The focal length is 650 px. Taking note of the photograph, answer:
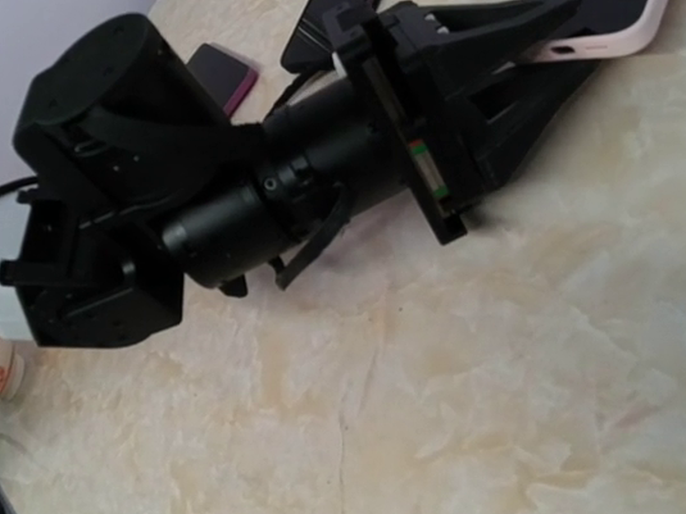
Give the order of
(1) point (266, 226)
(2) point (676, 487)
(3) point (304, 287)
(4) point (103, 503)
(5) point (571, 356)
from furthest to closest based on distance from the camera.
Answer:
(4) point (103, 503) > (3) point (304, 287) > (1) point (266, 226) > (5) point (571, 356) > (2) point (676, 487)

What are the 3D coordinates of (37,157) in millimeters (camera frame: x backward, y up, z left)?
(-231, 38, 115)

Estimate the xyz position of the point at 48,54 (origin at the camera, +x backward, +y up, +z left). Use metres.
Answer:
(-0.788, 0.265, 0.386)

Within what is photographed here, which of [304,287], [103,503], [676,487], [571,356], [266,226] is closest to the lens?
[676,487]

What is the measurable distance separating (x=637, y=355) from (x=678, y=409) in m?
0.03

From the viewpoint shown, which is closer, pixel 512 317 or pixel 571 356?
pixel 571 356

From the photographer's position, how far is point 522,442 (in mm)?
247

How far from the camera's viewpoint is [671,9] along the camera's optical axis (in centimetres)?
27.7

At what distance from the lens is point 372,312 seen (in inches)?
12.99

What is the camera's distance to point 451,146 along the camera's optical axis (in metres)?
0.26

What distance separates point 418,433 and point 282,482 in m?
0.09

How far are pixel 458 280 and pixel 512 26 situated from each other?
117 millimetres

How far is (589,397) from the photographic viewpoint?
23.6 centimetres

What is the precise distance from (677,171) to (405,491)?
0.17 meters

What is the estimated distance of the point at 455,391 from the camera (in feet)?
0.91

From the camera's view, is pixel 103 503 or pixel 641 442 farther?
pixel 103 503

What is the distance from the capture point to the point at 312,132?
10.31 inches

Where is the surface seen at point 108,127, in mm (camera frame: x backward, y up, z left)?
(-213, 44, 80)

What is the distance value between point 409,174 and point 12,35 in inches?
27.94

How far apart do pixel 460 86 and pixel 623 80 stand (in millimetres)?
93

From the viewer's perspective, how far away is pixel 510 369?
26.4 cm

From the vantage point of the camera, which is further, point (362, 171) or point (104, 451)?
point (104, 451)

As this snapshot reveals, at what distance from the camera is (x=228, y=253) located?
276mm
